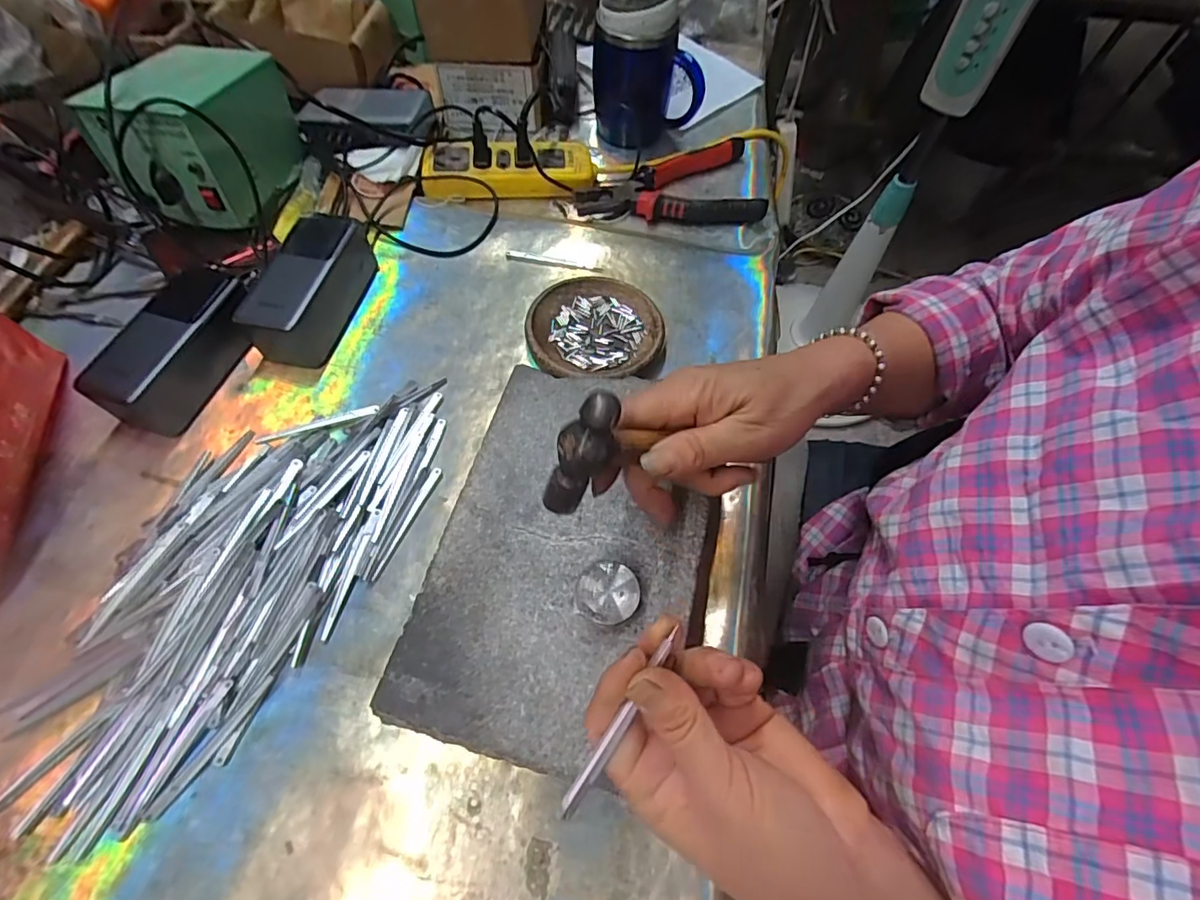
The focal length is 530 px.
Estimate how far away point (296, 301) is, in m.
0.42
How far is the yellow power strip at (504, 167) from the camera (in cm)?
55.9
